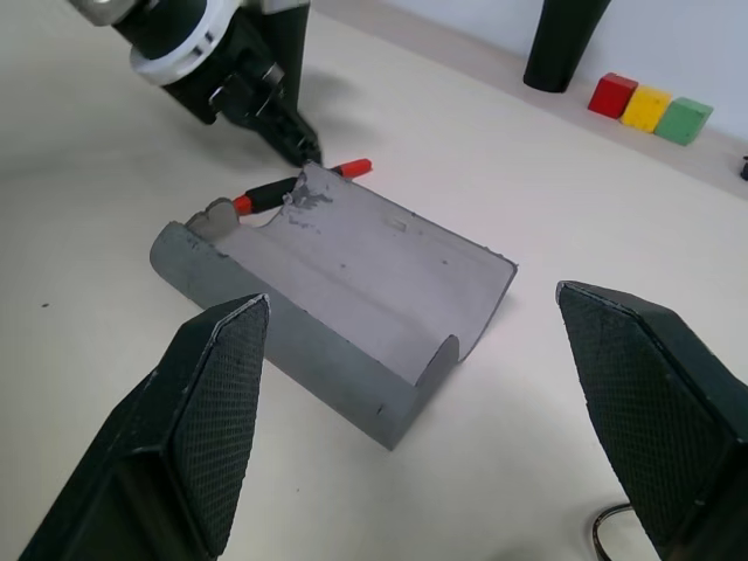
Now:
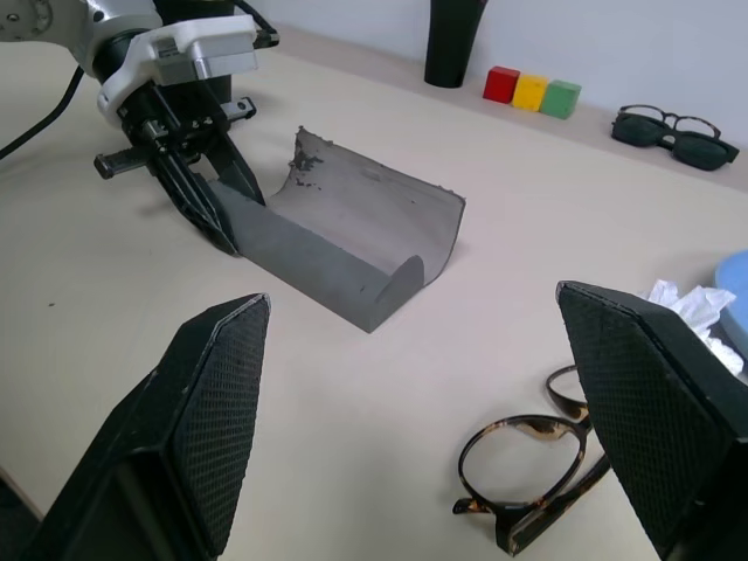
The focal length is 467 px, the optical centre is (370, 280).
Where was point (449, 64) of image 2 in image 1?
[554, 65]
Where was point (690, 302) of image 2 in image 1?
out of view
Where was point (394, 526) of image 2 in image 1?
out of view
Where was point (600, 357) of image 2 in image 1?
on the gripper
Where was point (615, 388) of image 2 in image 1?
on the gripper
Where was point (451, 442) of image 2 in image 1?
out of view
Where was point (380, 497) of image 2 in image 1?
out of view
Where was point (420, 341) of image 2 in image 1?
[441, 428]
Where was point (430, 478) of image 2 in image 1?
out of view
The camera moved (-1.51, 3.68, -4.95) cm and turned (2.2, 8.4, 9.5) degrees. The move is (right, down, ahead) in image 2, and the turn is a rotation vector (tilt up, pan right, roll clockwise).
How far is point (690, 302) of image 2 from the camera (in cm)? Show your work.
Match in image 1: out of view, so can't triangulate
Depth by eye ≈ 26.1 cm
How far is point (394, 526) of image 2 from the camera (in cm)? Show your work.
Match in image 1: out of view, so can't triangulate
Depth by eye ≈ 17.7 cm
